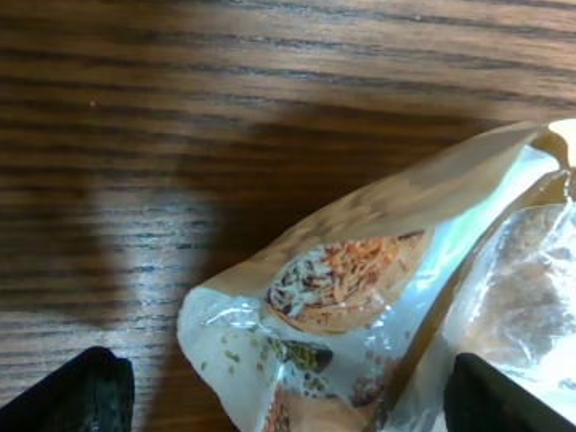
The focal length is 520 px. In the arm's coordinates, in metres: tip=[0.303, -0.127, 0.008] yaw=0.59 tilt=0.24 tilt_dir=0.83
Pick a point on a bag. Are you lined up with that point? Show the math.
Bag: pixel (353, 288)
Going straight down, the gripper lands at: (277, 377)
Gap right in the picture ≈ 0.010 m
Gap up in the picture ≈ 0.021 m
Picture right, in the arm's axes = (cos(yaw), sin(yaw)) = (cos(0.59), sin(0.59)) = (0.831, 0.556)
Picture up, in the arm's axes = (-sin(yaw), cos(yaw)) = (-0.556, 0.831)
Move = gap right × picture right + gap up × picture up = 0.010 × (0.831, 0.556) + 0.021 × (-0.556, 0.831) = (-0.003, 0.023) m
Target = tip + move = (0.303, -0.127) + (-0.003, 0.023) = (0.300, -0.104) m
Length of the move = √((-0.003)² + 0.023²) = 0.023 m
Lined up (within 0.02 m)? 0.023 ≥ 0.02, so no
